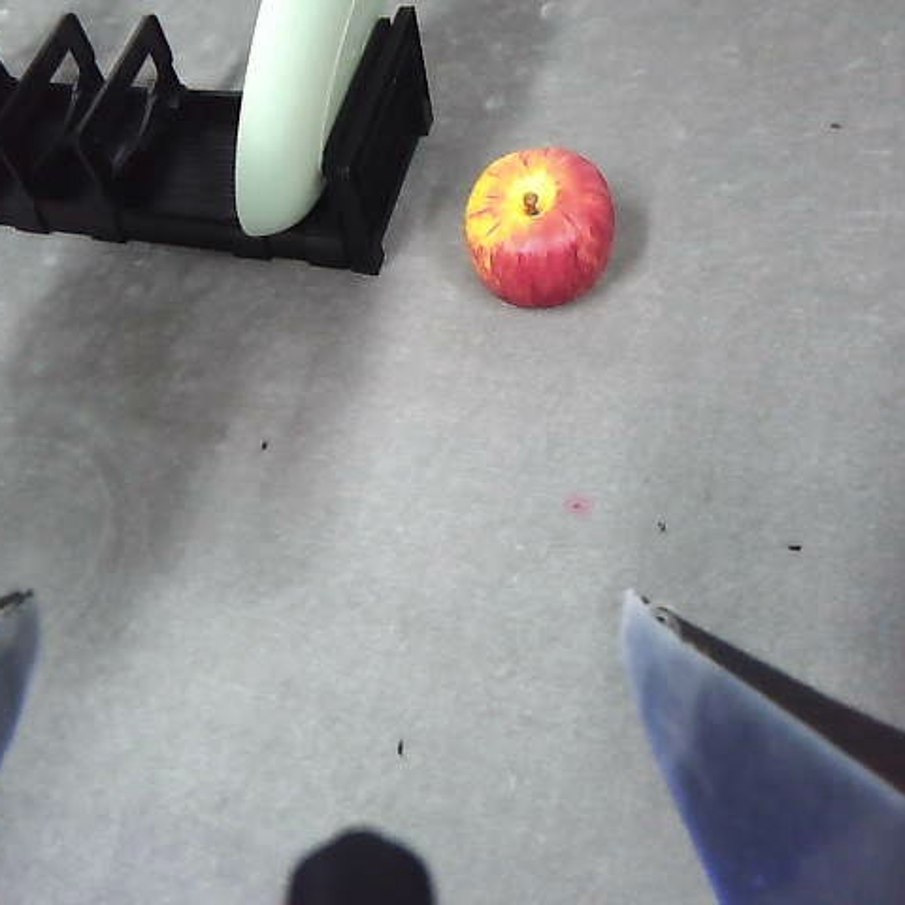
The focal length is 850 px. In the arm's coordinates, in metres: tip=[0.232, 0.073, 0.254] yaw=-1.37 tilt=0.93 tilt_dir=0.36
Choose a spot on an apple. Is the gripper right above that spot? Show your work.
Apple: at (538, 208)
Spot straight below the gripper: (463, 827)
Gap right in the picture ≈ 0.055 m
Gap up in the picture ≈ 0.253 m
Picture right, in the arm's axes = (cos(yaw), sin(yaw)) = (cos(-1.37), sin(-1.37)) = (0.199, -0.980)
Picture up, in the arm's axes = (-sin(yaw), cos(yaw)) = (0.980, 0.199)
Move = gap right × picture right + gap up × picture up = 0.055 × (0.199, -0.980) + 0.253 × (0.980, 0.199) = (0.259, -0.004) m
New position = tip + move = (0.232, 0.073) + (0.259, -0.004) = (0.491, 0.069) m
Length of the move = √(0.259² + (-0.004)²) = 0.259 m
Lined up (within 0.02 m)? 0.259 ≥ 0.02, so no
